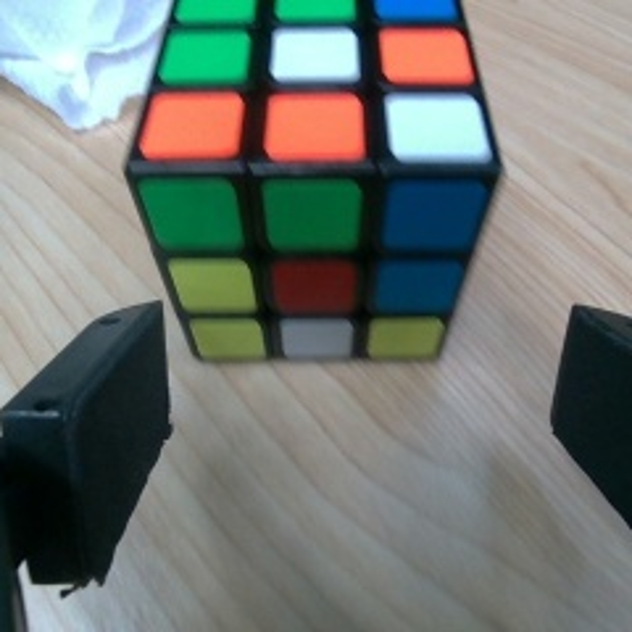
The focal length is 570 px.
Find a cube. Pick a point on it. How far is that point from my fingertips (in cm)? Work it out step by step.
Where the fingertips would meet: at (349, 359), depth ≈ 11.2 cm
Cube: at (314, 172), depth ≈ 8.5 cm
Ahead = object depth - fingertip depth = 8.5 - 11.2 = -2.7 cm
Right of the fingertips ≈ -0.7 cm
Down from the fingertips ≈ -3.0 cm
Straight-line distance = sqrt(ahead^2 + right^2 + down^2) = sqrt((-2.7)^2 + (-0.7)^2 + (-3.0)^2) = 4.1 cm
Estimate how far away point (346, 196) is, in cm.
8.9
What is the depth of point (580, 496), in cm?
11.0
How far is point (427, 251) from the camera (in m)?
0.099
